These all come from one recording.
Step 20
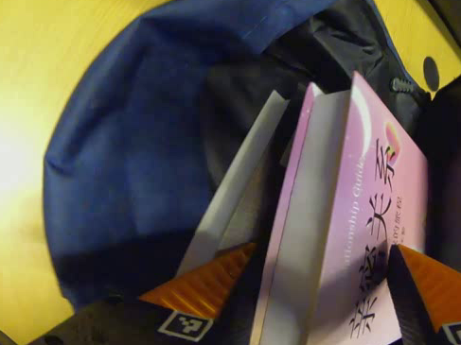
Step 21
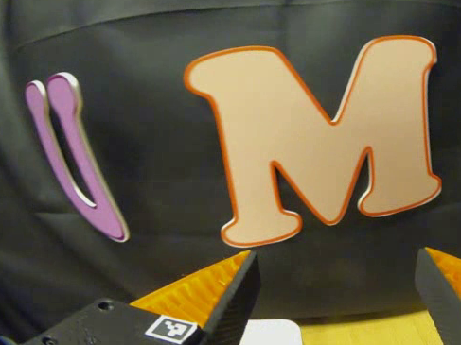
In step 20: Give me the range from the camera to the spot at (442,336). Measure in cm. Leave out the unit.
5.9
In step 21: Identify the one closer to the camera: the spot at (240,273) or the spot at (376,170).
spot at (240,273)
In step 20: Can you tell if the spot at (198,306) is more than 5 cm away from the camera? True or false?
True.
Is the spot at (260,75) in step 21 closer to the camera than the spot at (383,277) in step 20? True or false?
False.
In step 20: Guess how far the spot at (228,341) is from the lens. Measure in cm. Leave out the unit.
8.8
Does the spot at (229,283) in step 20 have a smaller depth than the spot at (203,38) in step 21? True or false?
True.
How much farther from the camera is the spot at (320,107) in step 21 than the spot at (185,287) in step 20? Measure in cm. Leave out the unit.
23.5
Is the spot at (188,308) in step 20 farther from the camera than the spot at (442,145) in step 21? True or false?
False.
